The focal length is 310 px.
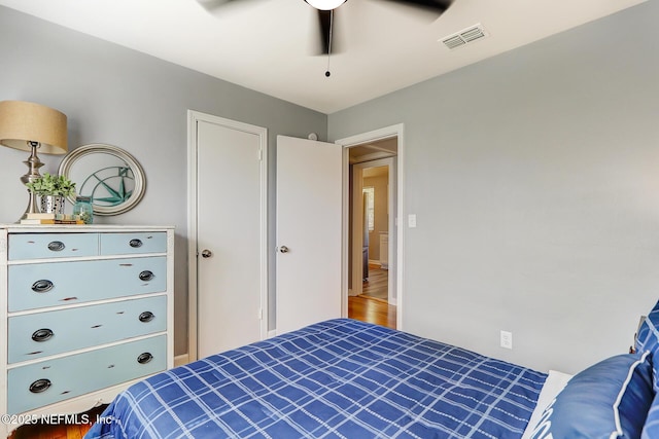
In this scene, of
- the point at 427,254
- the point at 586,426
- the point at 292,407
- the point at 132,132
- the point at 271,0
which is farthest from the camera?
the point at 427,254

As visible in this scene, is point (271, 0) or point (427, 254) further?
point (427, 254)

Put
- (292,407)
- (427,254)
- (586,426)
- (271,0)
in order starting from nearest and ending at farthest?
1. (586,426)
2. (292,407)
3. (271,0)
4. (427,254)

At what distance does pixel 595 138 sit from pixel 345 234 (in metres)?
2.34

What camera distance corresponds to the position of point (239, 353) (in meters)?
1.44

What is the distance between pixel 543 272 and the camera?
7.04 feet

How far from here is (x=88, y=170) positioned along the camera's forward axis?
2.13m

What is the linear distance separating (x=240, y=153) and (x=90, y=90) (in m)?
1.15

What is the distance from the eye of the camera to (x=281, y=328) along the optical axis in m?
3.13

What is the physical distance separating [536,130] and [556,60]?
0.46 meters

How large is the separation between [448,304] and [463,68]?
1949 millimetres

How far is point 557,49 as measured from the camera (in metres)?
2.09

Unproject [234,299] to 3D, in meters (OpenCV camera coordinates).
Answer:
(-0.87, 0.73, 2.86)

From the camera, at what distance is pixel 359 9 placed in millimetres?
1846

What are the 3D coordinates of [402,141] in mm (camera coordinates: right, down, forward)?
(684, -737, 2949)

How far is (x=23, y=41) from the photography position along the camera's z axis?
1928 mm

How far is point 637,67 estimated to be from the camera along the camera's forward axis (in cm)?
182

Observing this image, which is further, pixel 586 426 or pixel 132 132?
pixel 132 132

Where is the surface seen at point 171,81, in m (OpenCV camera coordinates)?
(-1.27, -1.11, 2.52)

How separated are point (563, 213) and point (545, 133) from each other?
561mm

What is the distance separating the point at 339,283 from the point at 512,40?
263cm

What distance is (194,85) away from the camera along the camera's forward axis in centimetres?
264

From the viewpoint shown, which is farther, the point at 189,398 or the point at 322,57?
the point at 322,57
